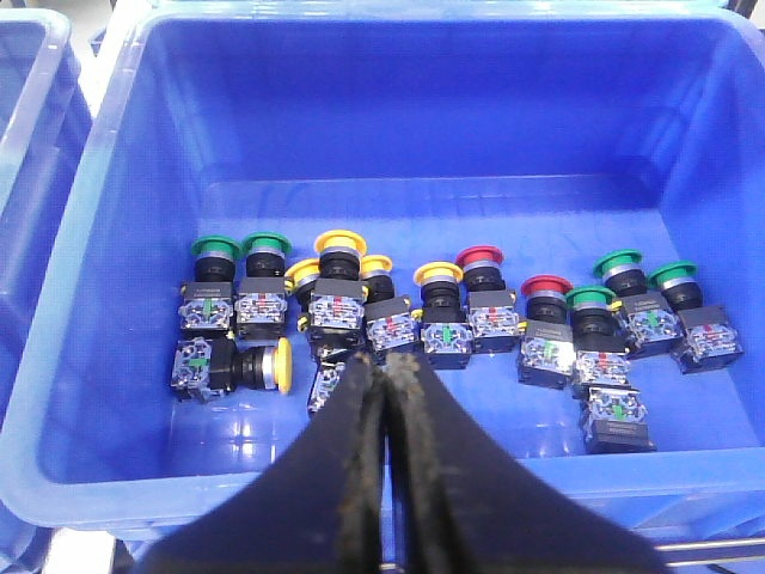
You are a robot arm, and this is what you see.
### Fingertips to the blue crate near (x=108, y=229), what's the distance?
241 millimeters

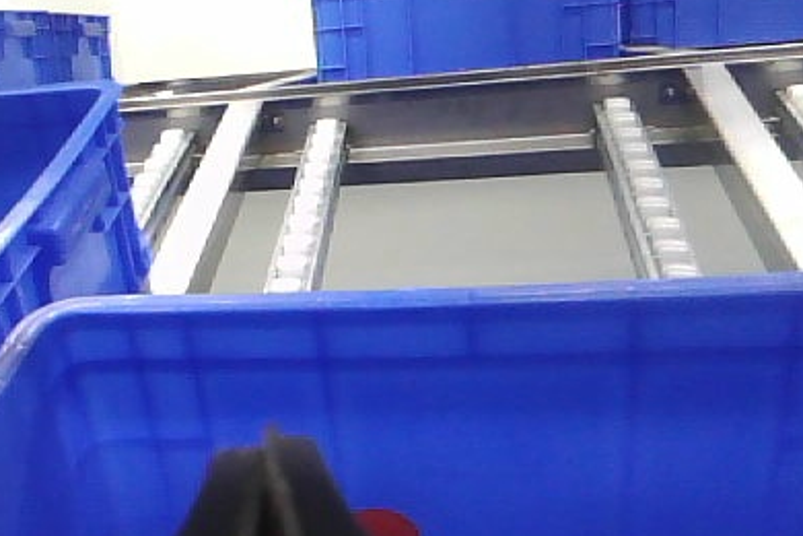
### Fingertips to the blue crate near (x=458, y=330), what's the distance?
343 millimeters

